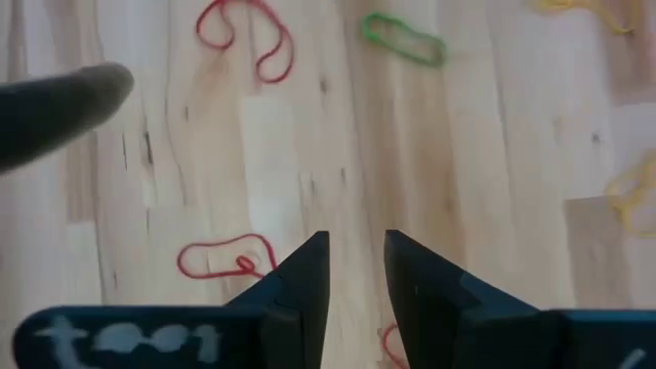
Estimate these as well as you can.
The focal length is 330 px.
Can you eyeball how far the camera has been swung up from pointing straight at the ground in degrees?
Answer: about 3 degrees
